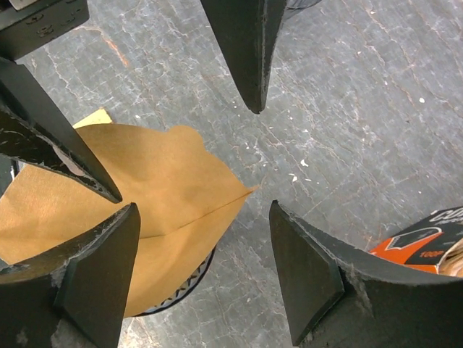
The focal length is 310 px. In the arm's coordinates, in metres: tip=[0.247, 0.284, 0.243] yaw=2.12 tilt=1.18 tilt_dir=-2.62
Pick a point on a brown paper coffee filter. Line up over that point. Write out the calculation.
Brown paper coffee filter: at (173, 179)
Where the gripper would land: (196, 246)
Offset right in the picture ~ -0.015 m
Offset up in the picture ~ 0.017 m
Picture right, in the arm's axes = (cos(yaw), sin(yaw)) = (cos(2.12), sin(2.12)) = (-0.522, 0.853)
Picture up, in the arm's axes = (-sin(yaw), cos(yaw)) = (-0.853, -0.522)
Move = offset right * picture right + offset up * picture up = -0.015 * (-0.522, 0.853) + 0.017 * (-0.853, -0.522) = (-0.007, -0.022) m
New position = tip + move = (0.247, 0.284) + (-0.007, -0.022) = (0.240, 0.262) m
Length of the move = sqrt((-0.007)**2 + (-0.022)**2) = 0.023 m
Lined up before moving (within 0.02 m)? 0.023 >= 0.02, so no
